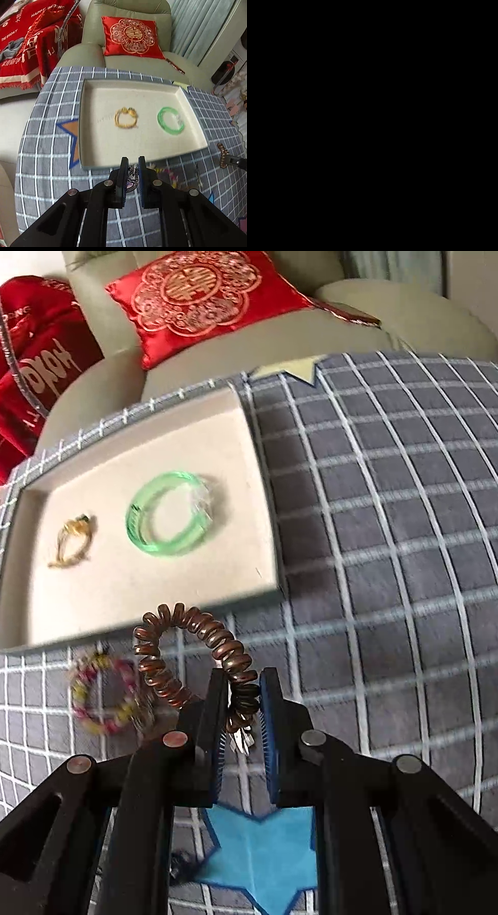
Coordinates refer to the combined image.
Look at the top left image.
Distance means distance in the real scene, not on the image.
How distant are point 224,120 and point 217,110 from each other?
0.176ft

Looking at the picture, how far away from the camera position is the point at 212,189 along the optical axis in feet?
0.659

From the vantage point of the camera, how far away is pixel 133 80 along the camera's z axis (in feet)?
0.977

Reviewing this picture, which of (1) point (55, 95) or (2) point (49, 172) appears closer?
(2) point (49, 172)

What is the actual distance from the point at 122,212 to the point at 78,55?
609 mm

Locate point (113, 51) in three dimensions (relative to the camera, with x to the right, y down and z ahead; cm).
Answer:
(-6.6, -43.6, 60.9)

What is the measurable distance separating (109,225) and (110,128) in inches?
7.48

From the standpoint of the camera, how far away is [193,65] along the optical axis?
69.5cm

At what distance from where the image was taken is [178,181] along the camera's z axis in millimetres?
205

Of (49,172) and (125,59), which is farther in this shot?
(125,59)

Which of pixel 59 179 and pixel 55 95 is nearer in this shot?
pixel 59 179

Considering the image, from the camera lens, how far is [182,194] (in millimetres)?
60

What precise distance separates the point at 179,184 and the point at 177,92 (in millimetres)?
279

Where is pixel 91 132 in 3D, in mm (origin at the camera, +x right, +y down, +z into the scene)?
(-64, 17, 228)

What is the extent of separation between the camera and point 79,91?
11.25 inches

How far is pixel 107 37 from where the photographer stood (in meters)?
0.602

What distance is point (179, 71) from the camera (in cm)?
62.0
